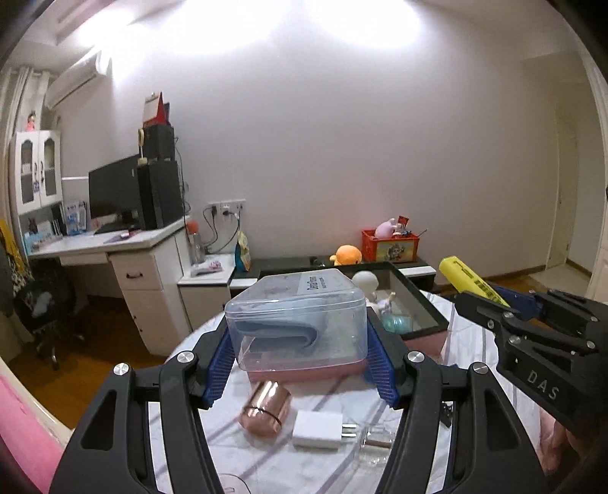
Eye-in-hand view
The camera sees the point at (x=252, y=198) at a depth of 140.5 cm.
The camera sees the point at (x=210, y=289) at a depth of 116.3 cm.
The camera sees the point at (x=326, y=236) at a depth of 150.6 cm.
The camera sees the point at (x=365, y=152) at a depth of 134.0 cm.
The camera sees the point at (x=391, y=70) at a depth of 114.3 cm.
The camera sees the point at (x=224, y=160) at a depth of 131.6 cm.
